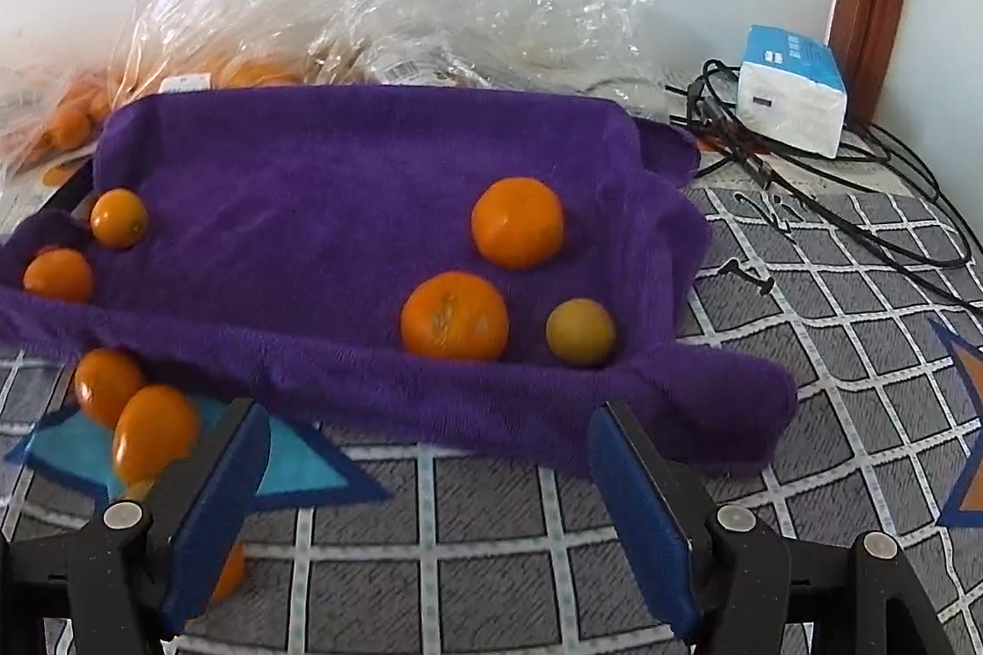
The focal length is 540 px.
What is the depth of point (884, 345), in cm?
19.6
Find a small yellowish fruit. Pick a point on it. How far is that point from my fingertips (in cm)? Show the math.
Where the fingertips would meet: pixel (434, 416), depth ≈ 12.9 cm
Small yellowish fruit: pixel (582, 334), depth ≈ 19.6 cm
Ahead = object depth - fingertip depth = 19.6 - 12.9 = 6.7 cm
Right of the fingertips ≈ 5.6 cm
Down from the fingertips ≈ -1.1 cm
Distance = √(ahead² + right² + down²) = √(6.7² + 5.6² + (-1.1)²) = 8.8 cm
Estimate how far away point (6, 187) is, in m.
0.347
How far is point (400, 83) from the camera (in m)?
0.328
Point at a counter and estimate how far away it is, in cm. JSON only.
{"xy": [506, 636], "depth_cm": 13.7}
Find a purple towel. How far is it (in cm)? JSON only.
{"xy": [330, 212], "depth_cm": 28.7}
